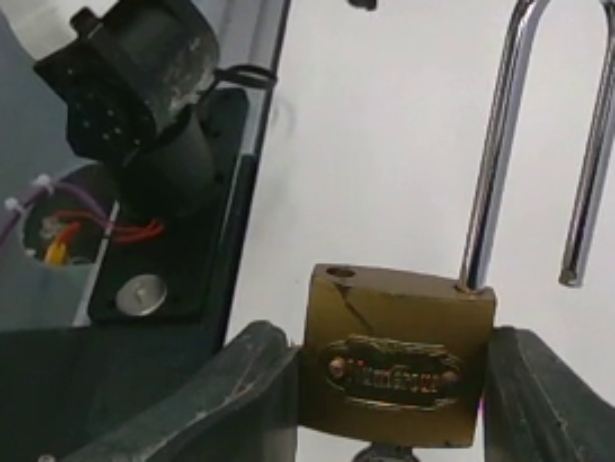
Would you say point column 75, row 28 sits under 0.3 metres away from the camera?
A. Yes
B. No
B

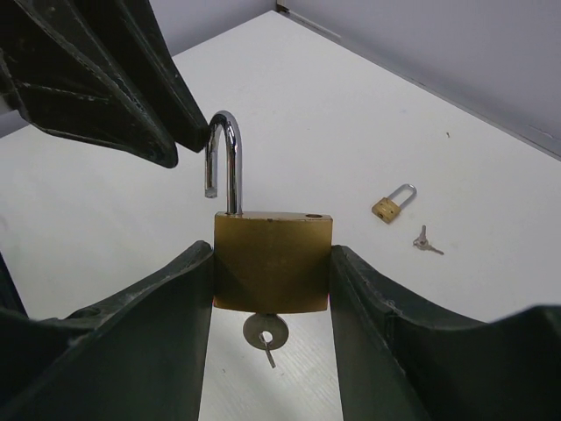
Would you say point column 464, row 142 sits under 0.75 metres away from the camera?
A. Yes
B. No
A

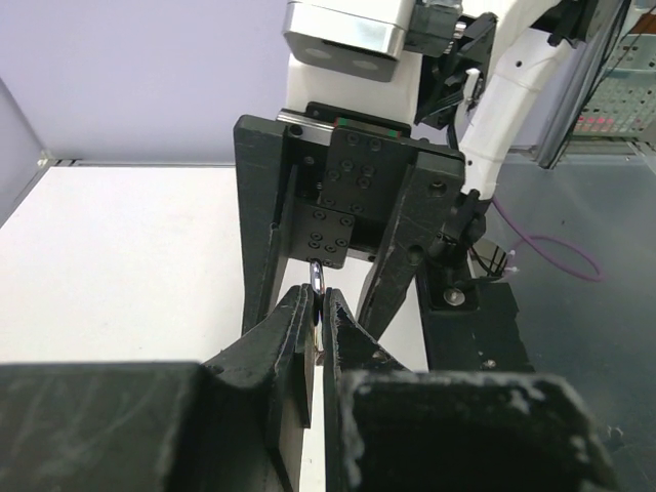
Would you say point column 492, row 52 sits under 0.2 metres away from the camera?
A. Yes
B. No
B

